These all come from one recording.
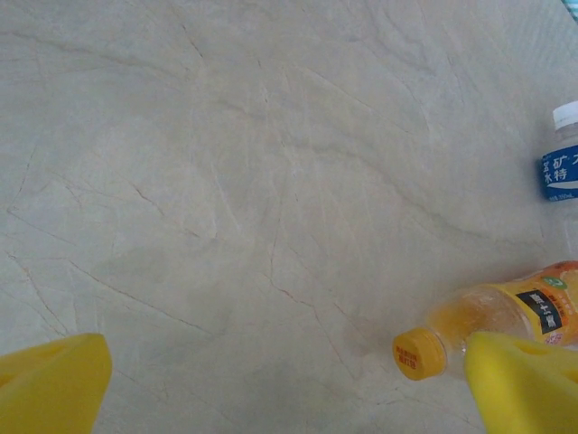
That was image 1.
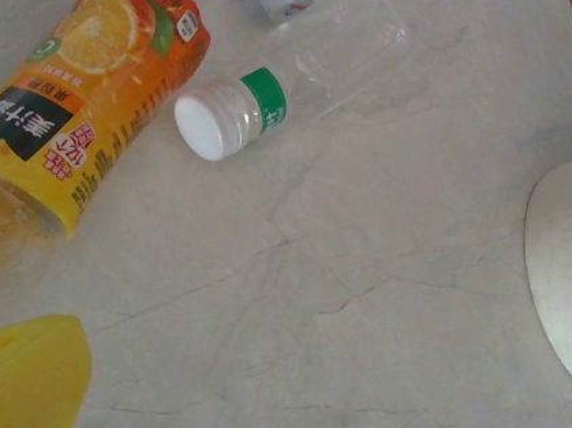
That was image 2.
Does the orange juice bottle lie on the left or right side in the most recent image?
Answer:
Left
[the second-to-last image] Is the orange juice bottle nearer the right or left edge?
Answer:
Right
